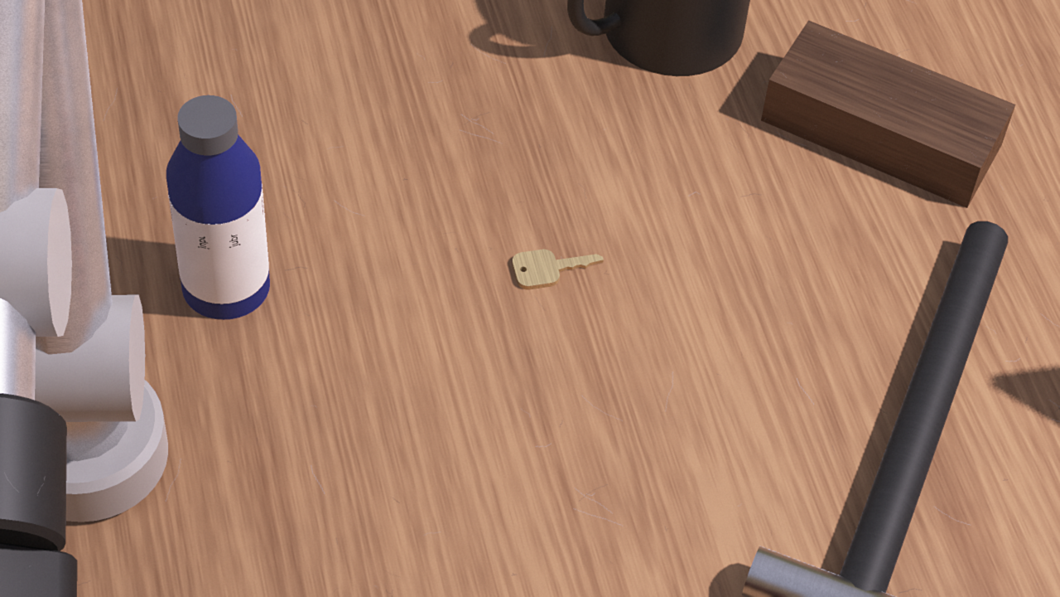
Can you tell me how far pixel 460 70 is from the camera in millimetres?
1276

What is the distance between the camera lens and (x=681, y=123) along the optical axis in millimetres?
1259

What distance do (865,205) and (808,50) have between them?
10.2 centimetres

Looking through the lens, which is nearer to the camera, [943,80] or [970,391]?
[970,391]

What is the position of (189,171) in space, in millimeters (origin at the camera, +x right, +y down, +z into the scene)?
(-176, -66, 1067)

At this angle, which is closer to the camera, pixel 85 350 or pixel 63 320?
pixel 63 320

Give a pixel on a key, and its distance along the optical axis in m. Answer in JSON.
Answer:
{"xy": [546, 267], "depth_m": 1.181}

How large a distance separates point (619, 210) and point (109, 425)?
0.337 m

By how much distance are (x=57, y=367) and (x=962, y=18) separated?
25.32 inches

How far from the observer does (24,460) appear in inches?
31.88

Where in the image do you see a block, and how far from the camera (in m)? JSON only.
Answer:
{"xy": [887, 113], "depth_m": 1.222}

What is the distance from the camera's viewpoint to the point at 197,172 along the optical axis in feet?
3.493

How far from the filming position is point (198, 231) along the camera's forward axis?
1092mm

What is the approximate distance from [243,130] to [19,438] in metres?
0.455

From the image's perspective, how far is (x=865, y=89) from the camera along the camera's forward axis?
1233 mm

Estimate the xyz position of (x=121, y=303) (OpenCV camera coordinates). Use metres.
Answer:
(-0.200, 0.002, 1.007)

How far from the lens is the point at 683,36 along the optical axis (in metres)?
1.255

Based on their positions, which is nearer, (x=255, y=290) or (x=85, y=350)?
(x=85, y=350)

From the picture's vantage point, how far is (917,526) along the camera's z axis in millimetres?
1092
